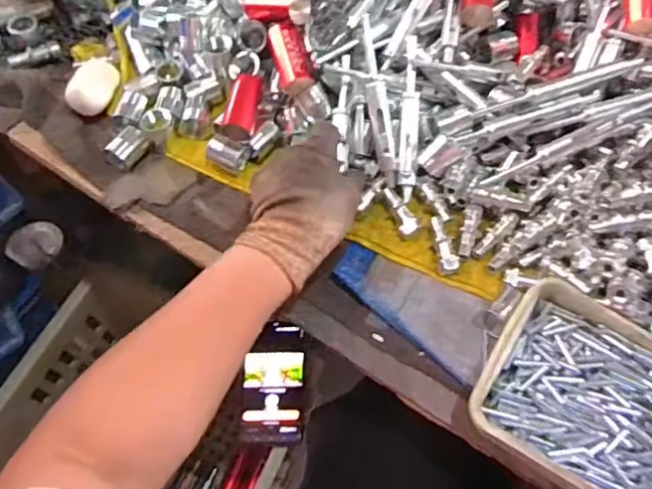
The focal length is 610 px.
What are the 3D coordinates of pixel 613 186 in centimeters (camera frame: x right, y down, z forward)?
(25.0, -5.0, 51.2)

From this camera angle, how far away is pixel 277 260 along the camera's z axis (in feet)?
1.501

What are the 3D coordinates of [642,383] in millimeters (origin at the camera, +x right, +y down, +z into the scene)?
(238, 104, 449)

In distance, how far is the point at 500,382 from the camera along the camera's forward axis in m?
0.465

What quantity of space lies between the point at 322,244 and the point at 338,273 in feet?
0.165

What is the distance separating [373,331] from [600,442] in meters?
0.188

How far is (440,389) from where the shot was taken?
1.583 feet

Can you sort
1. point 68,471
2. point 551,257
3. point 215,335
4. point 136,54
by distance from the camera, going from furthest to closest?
point 136,54 > point 551,257 > point 215,335 > point 68,471

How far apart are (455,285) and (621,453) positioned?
0.178 metres

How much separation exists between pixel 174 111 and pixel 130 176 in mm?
76

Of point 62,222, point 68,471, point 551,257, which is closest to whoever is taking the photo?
point 68,471

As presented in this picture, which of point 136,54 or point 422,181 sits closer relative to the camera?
point 422,181

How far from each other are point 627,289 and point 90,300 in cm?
68.6

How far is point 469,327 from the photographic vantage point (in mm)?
502

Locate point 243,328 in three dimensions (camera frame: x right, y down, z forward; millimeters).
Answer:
(-62, 62, 461)

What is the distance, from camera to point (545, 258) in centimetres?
50.8

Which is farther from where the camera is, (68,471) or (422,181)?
(422,181)

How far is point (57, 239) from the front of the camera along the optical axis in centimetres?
104.0

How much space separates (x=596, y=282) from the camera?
0.483 metres

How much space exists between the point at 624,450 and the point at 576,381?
5.6 centimetres

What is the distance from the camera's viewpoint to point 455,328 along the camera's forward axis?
502 mm

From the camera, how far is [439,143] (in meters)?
0.538

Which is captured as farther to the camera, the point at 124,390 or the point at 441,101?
the point at 441,101
